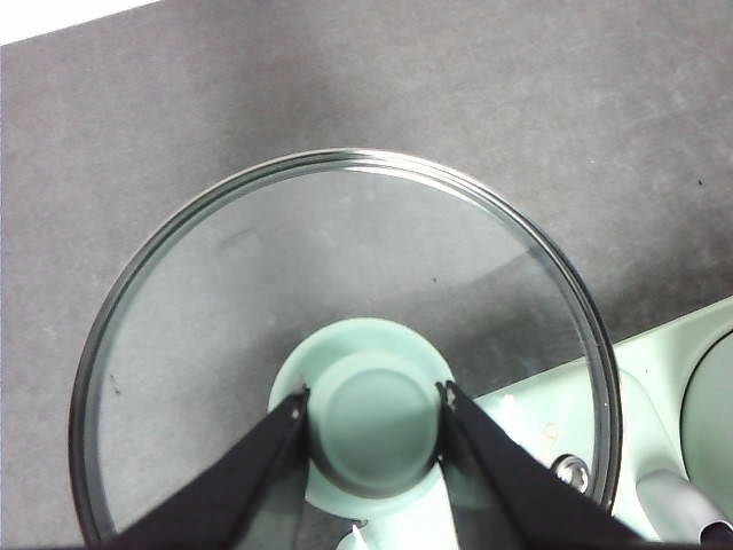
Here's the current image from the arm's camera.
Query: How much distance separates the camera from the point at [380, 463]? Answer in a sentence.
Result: From the viewpoint of this photo, the point at [380, 463] is 10.4 centimeters away.
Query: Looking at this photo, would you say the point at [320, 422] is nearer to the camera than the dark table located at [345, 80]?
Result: Yes.
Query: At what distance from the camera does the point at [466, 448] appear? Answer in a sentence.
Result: Along the camera's viewing axis, the point at [466, 448] is 9.1 centimeters out.
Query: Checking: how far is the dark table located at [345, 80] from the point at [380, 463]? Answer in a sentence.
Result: The distance from the dark table located at [345, 80] to the point at [380, 463] is 36.5 centimeters.
